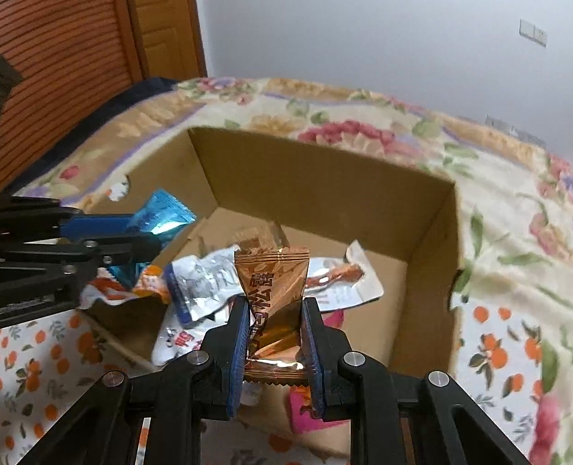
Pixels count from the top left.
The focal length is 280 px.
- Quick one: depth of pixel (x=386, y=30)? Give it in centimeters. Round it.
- That's 111 centimeters.
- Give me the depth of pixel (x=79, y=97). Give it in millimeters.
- I'd estimate 563 millimeters.
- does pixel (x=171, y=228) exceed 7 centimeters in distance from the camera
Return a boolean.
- True
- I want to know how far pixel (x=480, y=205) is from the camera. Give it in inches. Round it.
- Depth: 17 inches.
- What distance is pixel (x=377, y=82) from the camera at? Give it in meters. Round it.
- Pixel (x=377, y=82) sits about 1.36 meters away.
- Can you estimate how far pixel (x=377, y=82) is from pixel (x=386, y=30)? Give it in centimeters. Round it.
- Close to 32 centimeters.
